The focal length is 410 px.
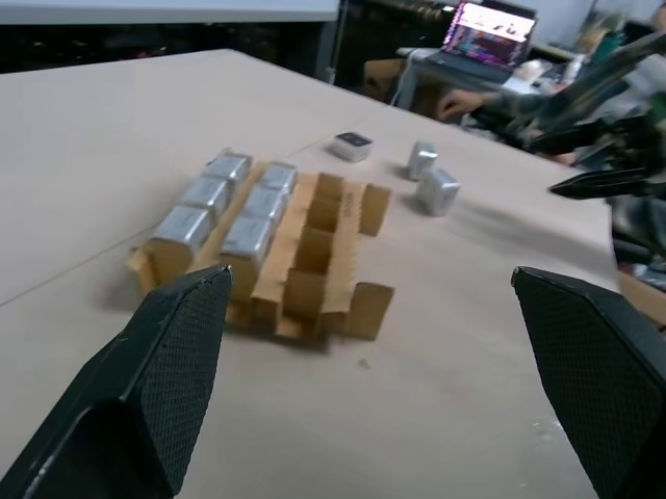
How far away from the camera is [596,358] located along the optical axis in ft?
0.224

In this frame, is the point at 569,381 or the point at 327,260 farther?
the point at 327,260

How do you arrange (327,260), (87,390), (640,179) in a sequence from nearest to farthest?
1. (87,390)
2. (327,260)
3. (640,179)

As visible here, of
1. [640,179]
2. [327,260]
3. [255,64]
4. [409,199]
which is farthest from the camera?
[255,64]

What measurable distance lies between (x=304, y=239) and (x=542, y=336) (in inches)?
8.76

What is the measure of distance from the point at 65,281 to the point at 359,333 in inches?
7.87

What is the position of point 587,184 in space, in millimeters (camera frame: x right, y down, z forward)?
(240, -64, 383)

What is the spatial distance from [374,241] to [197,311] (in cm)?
31.4

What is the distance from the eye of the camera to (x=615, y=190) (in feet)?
1.218

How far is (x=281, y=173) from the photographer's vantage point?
1.126 feet

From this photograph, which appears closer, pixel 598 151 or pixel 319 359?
pixel 319 359

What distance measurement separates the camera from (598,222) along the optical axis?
523mm

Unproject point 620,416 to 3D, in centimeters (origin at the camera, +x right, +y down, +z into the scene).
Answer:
(4.4, 2.6, 6.2)

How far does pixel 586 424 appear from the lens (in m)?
0.071

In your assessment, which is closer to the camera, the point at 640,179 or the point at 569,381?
the point at 569,381

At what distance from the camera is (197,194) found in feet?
0.973

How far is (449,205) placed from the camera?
0.441 m

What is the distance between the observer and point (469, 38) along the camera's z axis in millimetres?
1449

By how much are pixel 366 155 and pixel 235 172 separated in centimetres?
24.5

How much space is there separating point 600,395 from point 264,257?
22.2 cm

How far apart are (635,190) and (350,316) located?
29.4cm

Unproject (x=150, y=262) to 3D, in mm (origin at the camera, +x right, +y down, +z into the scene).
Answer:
(-118, 7, 263)

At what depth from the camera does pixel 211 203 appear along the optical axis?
0.290 meters
